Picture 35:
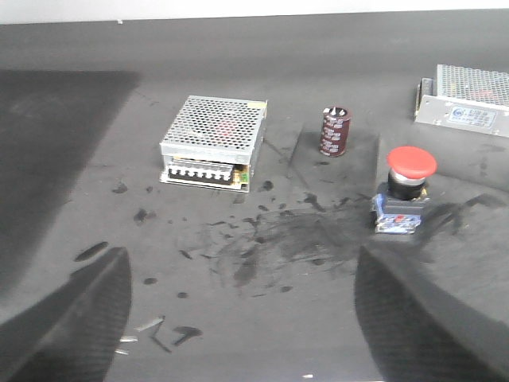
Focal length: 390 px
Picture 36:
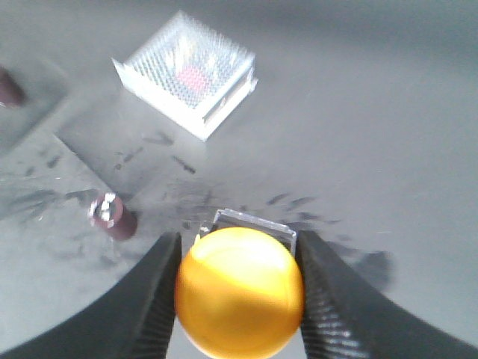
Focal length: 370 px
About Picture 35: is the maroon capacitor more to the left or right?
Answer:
Right.
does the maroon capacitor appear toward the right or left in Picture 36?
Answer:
Left.
